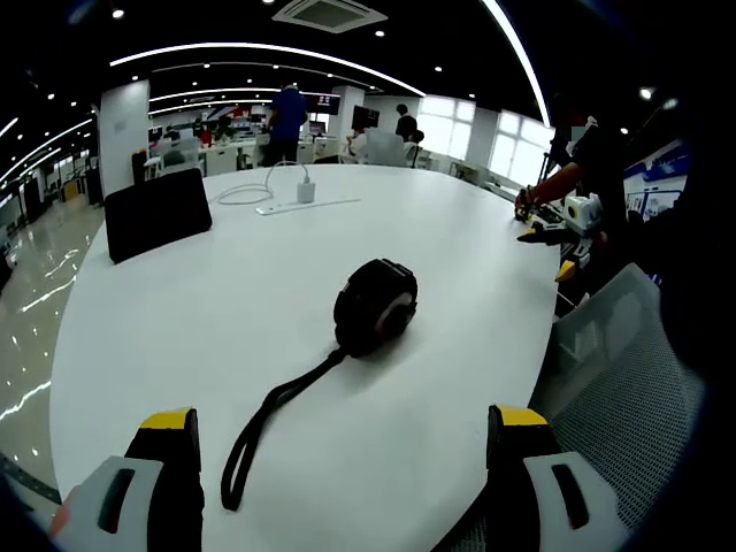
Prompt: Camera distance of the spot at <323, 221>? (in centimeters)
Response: 50.8

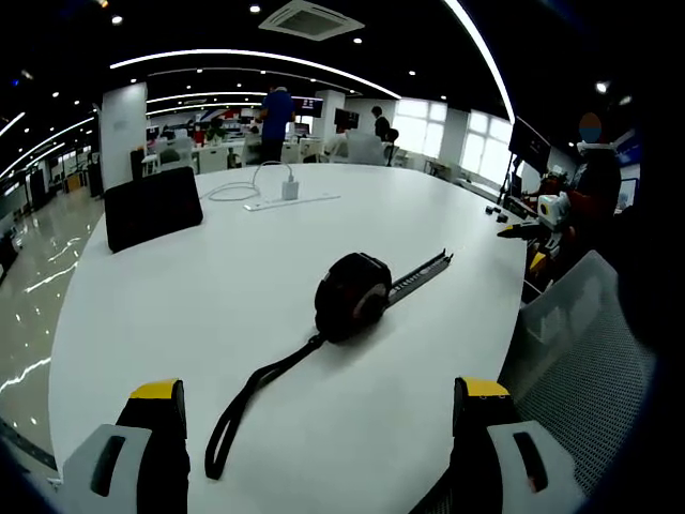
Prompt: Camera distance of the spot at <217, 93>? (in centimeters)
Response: 409.6

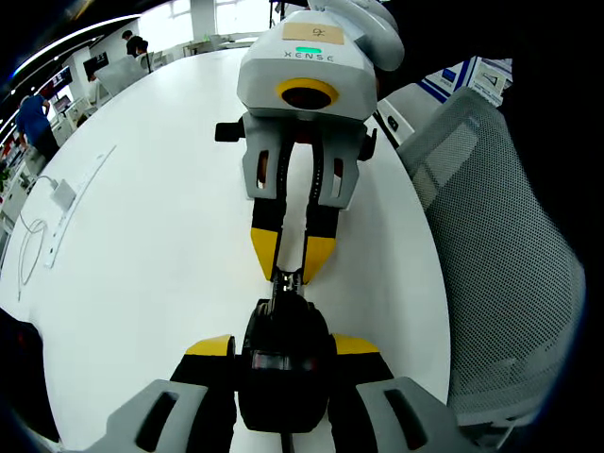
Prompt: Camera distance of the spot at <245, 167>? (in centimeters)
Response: 13.5

